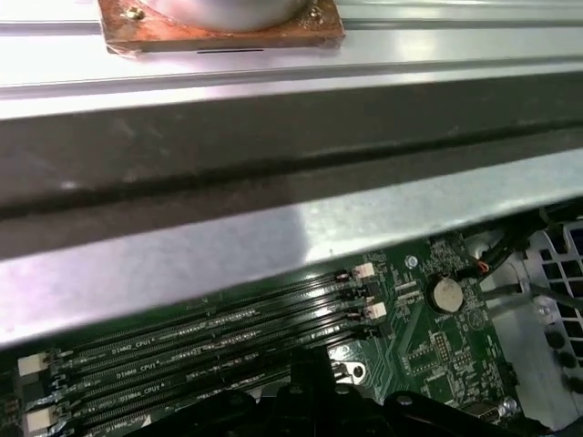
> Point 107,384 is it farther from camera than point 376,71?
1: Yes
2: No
2
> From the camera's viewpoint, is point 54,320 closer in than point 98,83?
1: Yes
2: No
1
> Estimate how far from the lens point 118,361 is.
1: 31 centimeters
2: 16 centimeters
2
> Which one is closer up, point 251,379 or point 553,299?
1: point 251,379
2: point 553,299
1
